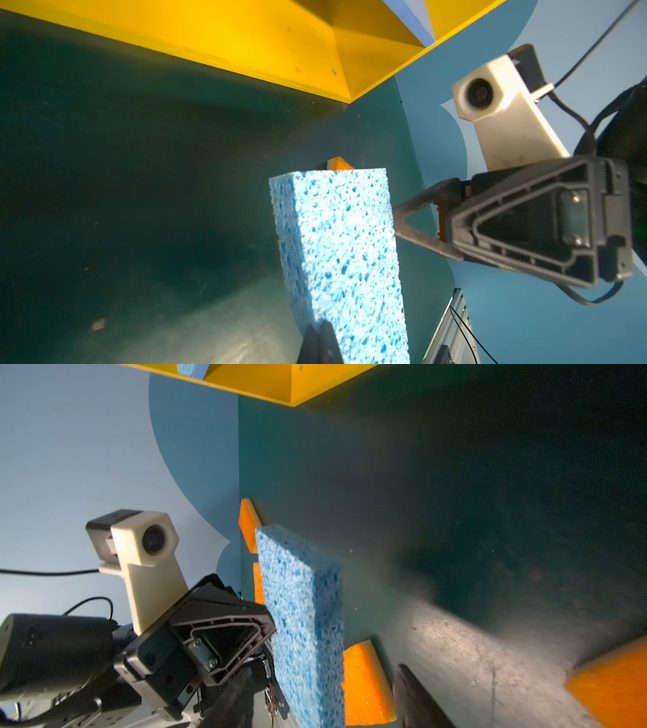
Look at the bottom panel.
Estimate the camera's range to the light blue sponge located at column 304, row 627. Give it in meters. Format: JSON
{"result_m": 0.116}
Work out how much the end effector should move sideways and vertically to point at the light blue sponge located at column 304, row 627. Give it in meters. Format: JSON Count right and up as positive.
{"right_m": -0.005, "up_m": 0.002}
